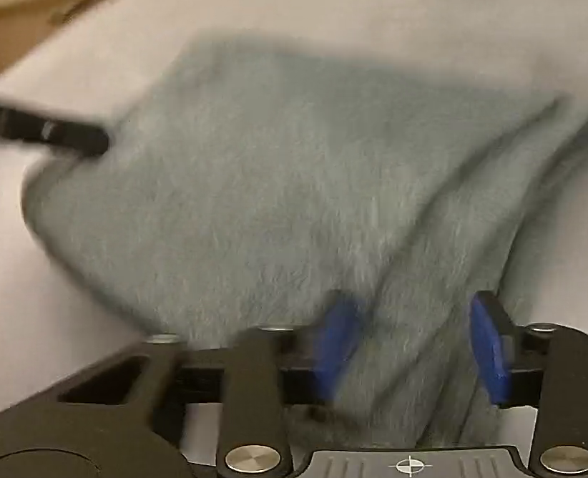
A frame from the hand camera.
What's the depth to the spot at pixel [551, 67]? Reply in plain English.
Around 30.3cm.
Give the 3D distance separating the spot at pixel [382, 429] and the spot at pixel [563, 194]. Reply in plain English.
approx 14.1cm
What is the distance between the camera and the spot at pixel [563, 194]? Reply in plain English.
21.3cm.
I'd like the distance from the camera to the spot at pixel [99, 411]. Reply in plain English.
7.2cm.
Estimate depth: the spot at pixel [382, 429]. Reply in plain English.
I'd say 13.6cm.
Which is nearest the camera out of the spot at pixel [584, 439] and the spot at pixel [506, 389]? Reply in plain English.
the spot at pixel [584, 439]
